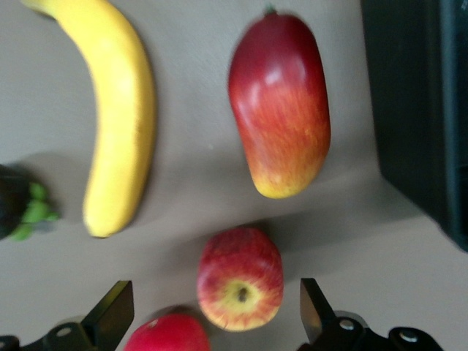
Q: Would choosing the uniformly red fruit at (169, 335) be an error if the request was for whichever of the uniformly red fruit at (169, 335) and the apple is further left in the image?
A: no
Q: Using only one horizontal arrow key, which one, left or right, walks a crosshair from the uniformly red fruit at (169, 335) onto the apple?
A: right
